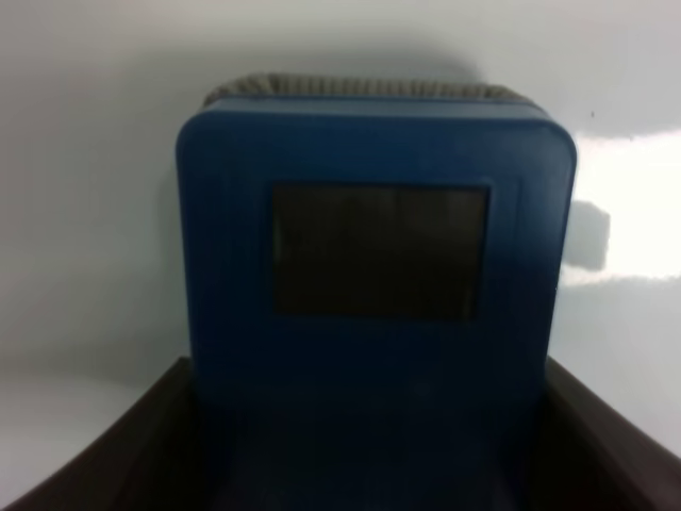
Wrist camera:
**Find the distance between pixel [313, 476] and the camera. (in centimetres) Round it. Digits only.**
11

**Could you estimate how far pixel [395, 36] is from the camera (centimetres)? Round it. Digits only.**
12

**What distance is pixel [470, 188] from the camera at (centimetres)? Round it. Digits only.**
10

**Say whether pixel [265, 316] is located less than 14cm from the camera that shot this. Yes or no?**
Yes

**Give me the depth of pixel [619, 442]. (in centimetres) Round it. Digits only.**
10

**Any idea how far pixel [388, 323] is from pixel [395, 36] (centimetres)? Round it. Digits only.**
5

